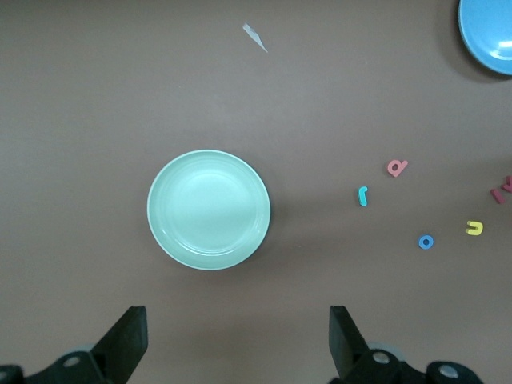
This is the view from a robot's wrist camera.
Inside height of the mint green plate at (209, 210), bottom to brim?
Approx. 2.1 cm.
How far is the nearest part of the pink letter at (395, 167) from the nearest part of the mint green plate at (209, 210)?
Approx. 20.5 cm.
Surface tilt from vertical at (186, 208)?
Approx. 88°.
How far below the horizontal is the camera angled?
Approx. 83°.
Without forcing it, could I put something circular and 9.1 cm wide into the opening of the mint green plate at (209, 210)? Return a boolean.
True
